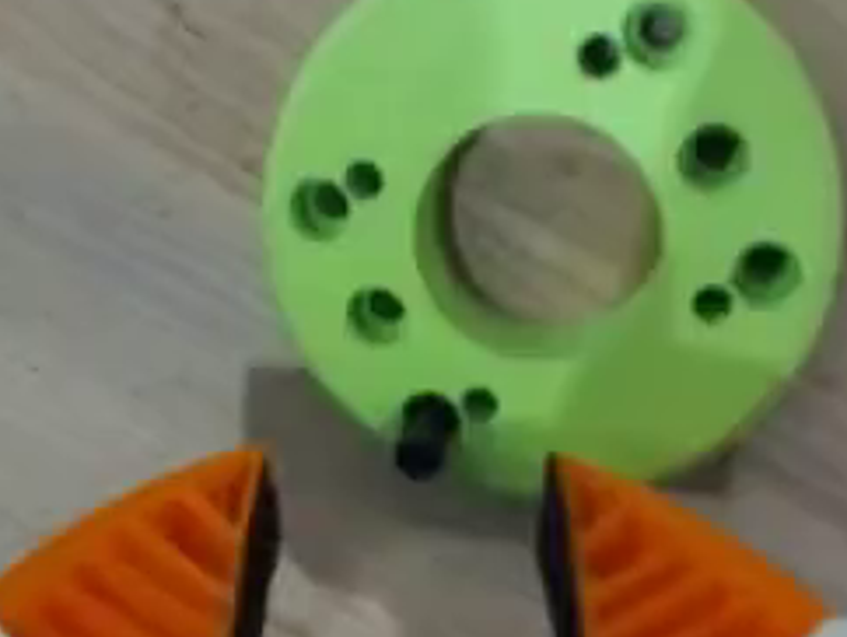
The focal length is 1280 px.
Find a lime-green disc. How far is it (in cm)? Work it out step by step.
Location: (540, 22)
Endpoints: (269, 238), (839, 175)
Apparent span = sqrt((839 - 269)^2 + (238 - 175)^2) = 573 px
Physical span ≈ 8.8 cm
Distance from the camera = focal length * physical span / apparent span = 1280 * 8.8 / 573 = 19.7 cm
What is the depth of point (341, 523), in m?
0.247
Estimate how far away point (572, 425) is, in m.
0.210
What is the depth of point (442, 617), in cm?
25.0
